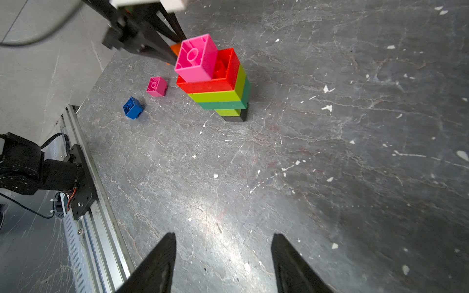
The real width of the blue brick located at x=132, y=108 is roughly 0.040 m.
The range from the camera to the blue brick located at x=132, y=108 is 0.352 m.
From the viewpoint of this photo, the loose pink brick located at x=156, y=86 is 0.338 m away.
